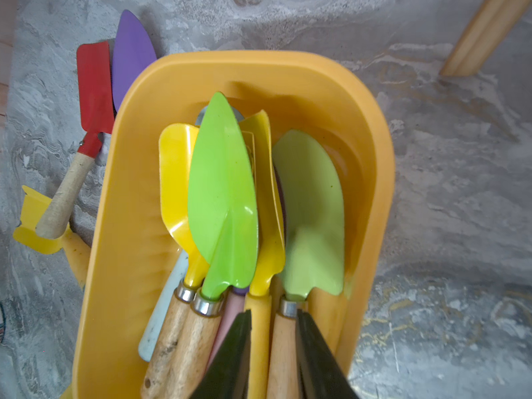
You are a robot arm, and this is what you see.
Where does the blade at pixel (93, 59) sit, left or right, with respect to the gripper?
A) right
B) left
B)
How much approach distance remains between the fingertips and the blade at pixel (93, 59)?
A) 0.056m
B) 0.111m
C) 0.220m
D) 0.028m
C)
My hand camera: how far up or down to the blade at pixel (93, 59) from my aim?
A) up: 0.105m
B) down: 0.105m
A)
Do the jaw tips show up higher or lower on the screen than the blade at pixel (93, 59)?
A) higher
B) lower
B)
